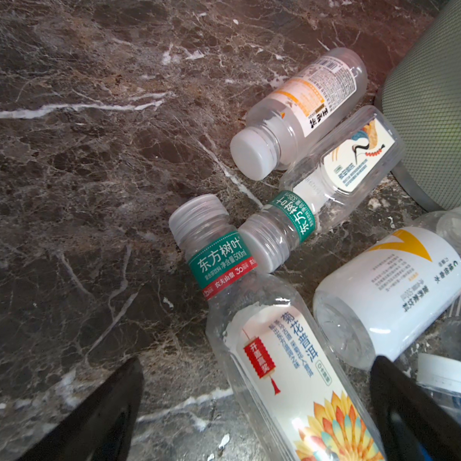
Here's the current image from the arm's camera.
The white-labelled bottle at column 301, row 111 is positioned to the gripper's right.
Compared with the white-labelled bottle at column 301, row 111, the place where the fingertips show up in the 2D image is lower.
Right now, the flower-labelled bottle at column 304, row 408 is 66mm from the gripper tips.
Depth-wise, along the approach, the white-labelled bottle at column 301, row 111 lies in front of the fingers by 160mm.
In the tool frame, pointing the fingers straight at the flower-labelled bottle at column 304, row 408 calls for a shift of 28mm to the right and 57mm down.
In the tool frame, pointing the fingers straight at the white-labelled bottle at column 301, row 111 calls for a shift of 41mm to the right and 70mm up.
